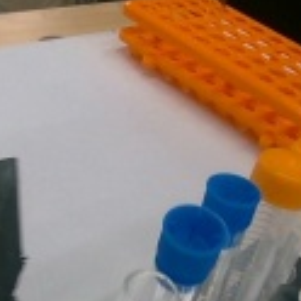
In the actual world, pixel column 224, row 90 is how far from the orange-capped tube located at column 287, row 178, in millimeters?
307 millimeters.

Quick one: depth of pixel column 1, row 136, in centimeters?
35.9 centimeters.

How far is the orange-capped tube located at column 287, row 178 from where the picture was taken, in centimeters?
16.6 centimeters.

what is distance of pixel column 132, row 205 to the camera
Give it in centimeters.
33.9 centimeters.

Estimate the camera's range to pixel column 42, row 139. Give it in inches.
14.5 inches.

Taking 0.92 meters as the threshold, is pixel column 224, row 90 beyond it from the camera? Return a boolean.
False

